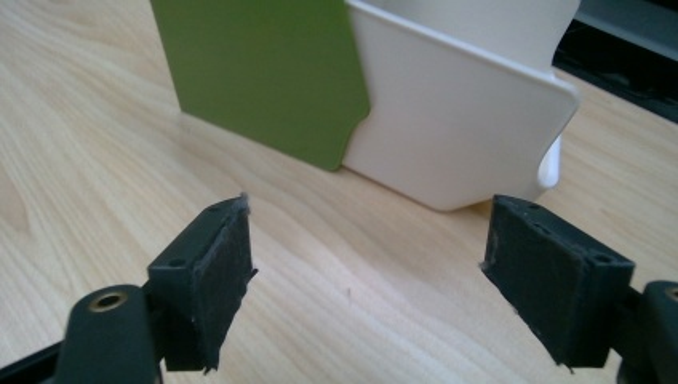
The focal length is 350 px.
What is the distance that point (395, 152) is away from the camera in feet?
0.73

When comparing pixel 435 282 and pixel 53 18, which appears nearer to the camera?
pixel 435 282

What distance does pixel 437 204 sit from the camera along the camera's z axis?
0.24 meters

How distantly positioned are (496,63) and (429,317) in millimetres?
139

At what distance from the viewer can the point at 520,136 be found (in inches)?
7.02

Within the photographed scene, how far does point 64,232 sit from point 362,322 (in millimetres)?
180

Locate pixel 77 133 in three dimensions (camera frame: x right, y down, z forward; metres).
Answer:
(-0.187, -0.043, 0.247)

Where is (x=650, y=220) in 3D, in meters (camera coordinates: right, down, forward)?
(0.248, 0.021, 0.273)

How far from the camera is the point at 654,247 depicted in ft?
0.84

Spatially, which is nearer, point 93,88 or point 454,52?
point 454,52

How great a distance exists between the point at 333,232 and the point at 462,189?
8.7 centimetres

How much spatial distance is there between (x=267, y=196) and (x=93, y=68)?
0.20 metres

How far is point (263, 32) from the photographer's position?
0.20 meters

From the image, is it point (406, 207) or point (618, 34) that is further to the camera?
point (618, 34)

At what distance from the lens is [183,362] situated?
67 mm

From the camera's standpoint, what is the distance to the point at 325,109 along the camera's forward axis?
0.21 m

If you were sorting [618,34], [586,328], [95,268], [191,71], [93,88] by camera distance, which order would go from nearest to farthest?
[586,328]
[95,268]
[191,71]
[93,88]
[618,34]

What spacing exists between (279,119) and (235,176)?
5.0cm

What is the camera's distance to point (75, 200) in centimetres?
21.4

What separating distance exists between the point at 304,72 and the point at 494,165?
0.12 metres

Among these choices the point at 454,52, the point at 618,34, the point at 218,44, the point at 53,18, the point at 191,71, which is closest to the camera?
the point at 454,52

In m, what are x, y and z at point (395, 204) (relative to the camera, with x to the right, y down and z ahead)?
(0.041, 0.008, 0.246)

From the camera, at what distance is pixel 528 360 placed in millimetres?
192
